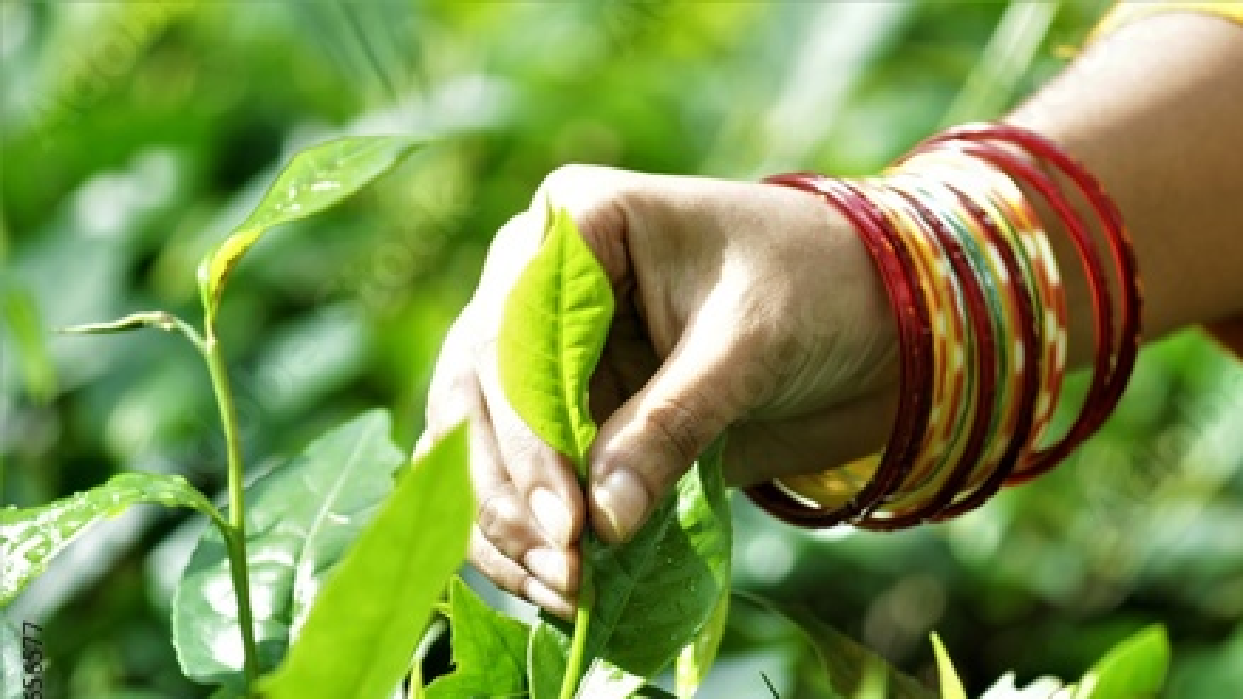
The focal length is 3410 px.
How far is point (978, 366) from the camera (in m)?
0.57
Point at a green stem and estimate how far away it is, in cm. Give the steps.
Position in the image: (233, 502)
Edge pixels: (210, 321), (253, 686)
Size in pixels = √((253 - 210)² + (686 - 321)²) = 368 px
Real size ≈ 5.2 cm
Distance = focal length × real size / size in pixels = 3410 × 5.2 / 368 = 48.2 cm
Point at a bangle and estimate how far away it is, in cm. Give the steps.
Position in the image: (972, 324)
Edge pixels: (910, 524), (1034, 134)
Size in pixels = √((1034 - 910)² + (524 - 134)²) = 409 px
Real size ≈ 7.0 cm
Distance = focal length × real size / size in pixels = 3410 × 7.0 / 409 = 58.4 cm
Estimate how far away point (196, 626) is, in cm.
52.3
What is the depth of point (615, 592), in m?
0.47
